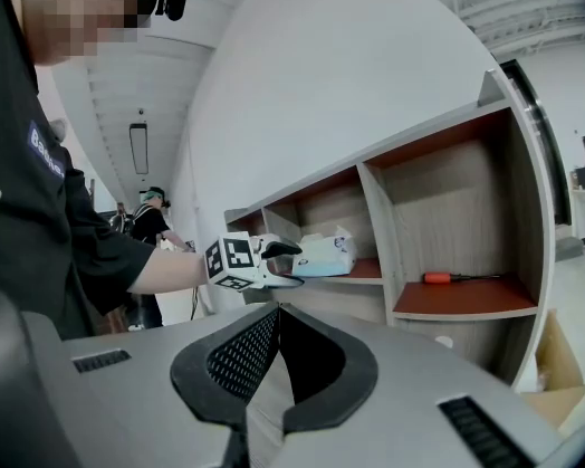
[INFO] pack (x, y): (327,254)
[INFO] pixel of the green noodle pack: Not in frame
